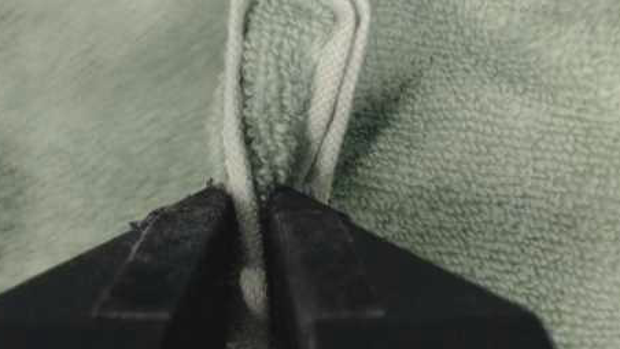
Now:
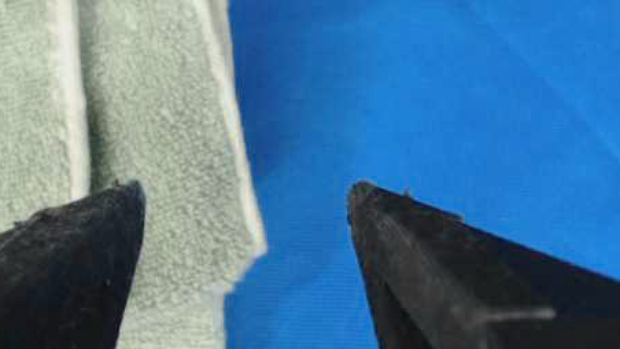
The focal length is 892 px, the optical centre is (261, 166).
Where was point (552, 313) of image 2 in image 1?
on the gripper
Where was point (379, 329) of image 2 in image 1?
on the gripper
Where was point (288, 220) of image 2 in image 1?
out of view
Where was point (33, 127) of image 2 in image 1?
out of view
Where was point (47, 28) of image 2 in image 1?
out of view
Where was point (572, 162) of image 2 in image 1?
out of view
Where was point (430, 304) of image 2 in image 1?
on the gripper
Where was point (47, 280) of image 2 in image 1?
on the gripper
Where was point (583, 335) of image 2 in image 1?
on the gripper
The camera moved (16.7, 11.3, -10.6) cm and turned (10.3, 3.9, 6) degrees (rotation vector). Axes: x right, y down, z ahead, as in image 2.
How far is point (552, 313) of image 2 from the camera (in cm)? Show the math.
Same point in image 1: it moves with the camera, so can't triangulate
Depth ≈ 9.1 cm
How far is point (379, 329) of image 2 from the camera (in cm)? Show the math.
Same point in image 1: it moves with the camera, so can't triangulate
Depth ≈ 13.9 cm
